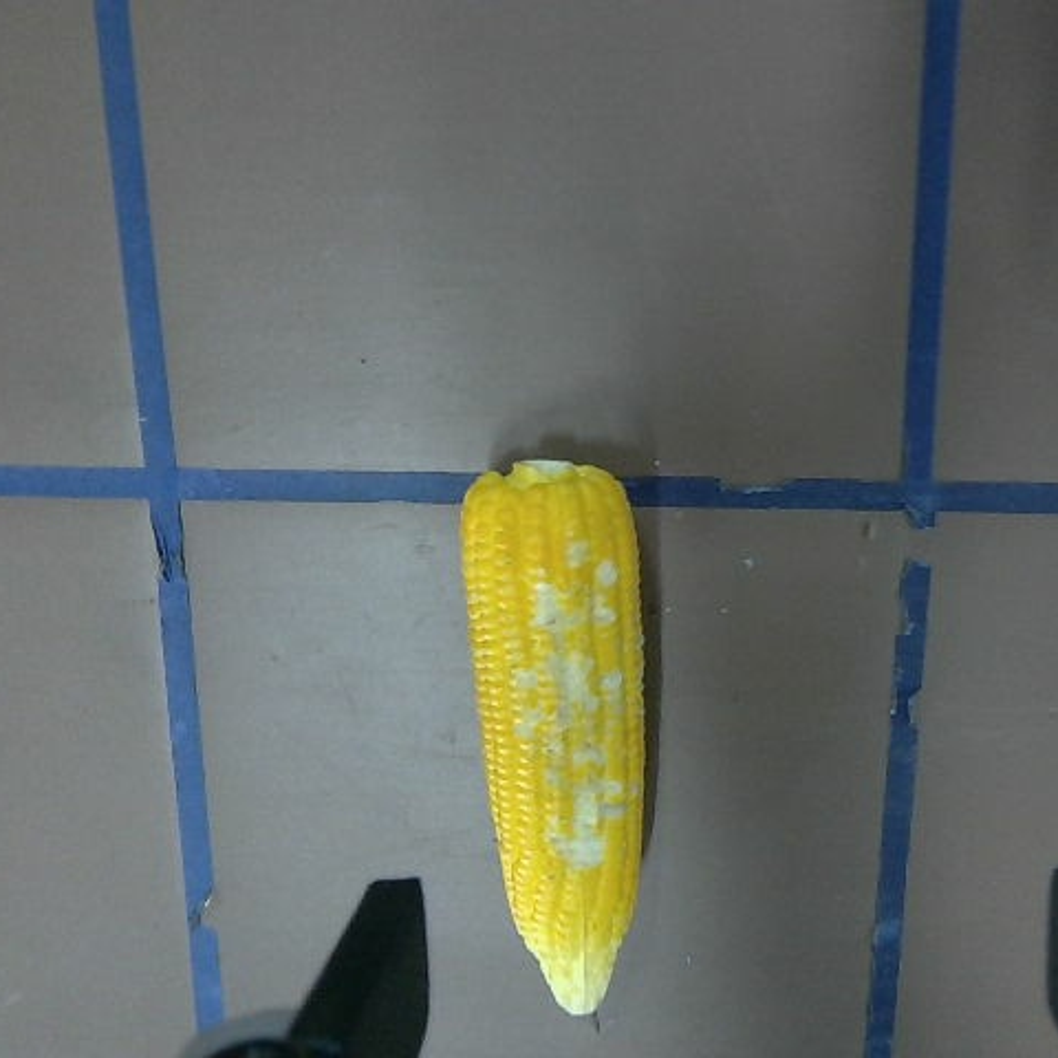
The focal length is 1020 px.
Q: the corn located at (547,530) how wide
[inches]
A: Approx. 1.9in.
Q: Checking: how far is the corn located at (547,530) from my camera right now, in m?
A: Approx. 0.285m.
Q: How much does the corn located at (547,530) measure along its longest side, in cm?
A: Approx. 18.0cm.
